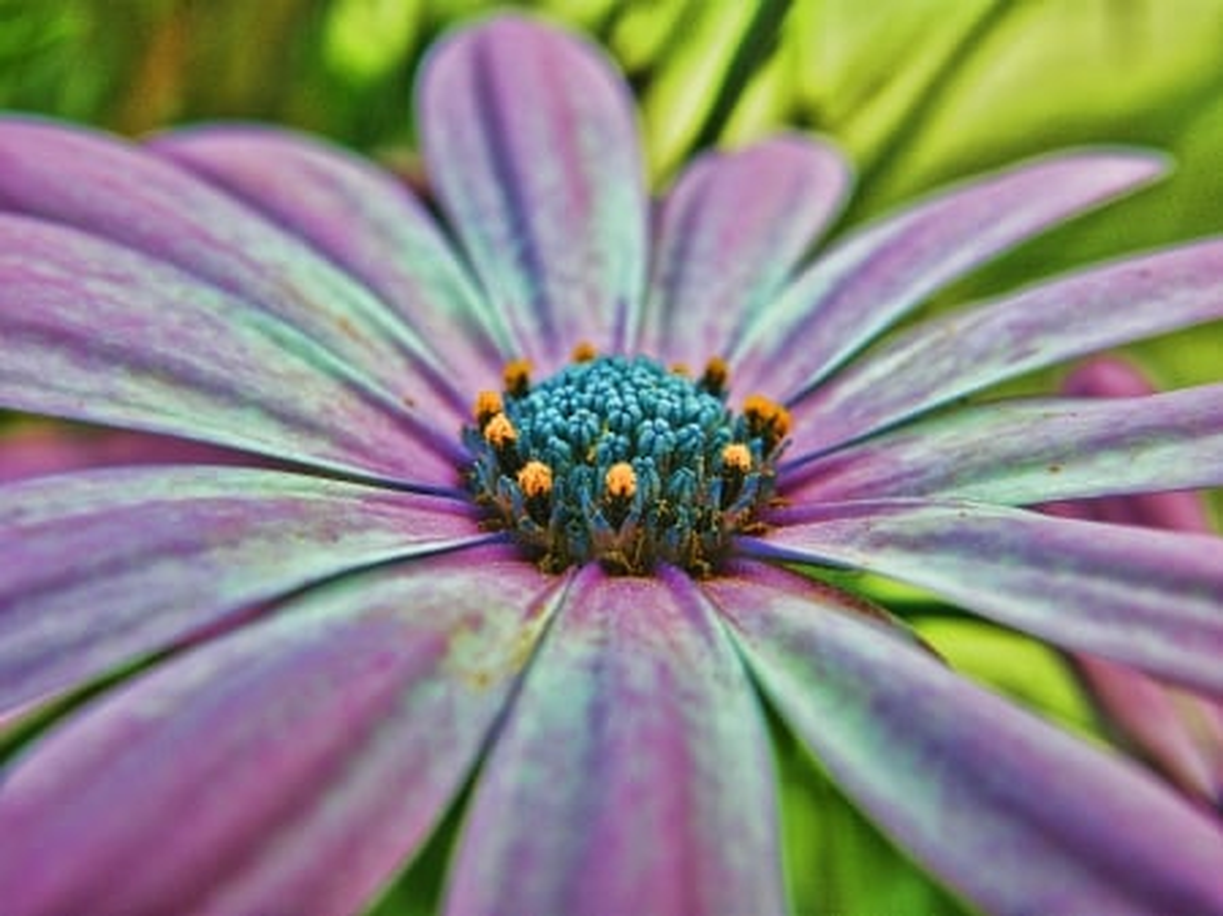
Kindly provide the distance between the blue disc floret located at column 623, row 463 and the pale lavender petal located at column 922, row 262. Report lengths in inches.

0.7 in

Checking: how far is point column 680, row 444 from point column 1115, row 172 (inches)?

1.0 in

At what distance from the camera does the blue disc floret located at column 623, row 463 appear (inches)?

4.4 in

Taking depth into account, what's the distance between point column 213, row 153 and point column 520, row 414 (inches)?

0.8 in

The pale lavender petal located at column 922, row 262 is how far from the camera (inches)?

4.7 in

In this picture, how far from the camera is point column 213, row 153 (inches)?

4.8 in

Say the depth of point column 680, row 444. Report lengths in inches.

4.4 in

